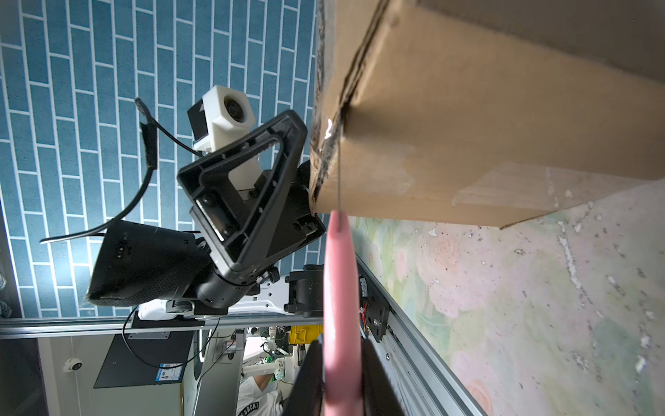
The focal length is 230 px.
Operator: For this image, is the camera closer to point <139, 37> or not, when compared with point <590, 226>? Yes or no?
Robot: No.
Operator: does point <432, 123> exceed 3 cm in distance from the camera
Yes or no?
Robot: Yes.
Operator: Which is further into the scene, point <607, 276> or point <230, 333>?
Robot: Point <230, 333>, it's more distant.
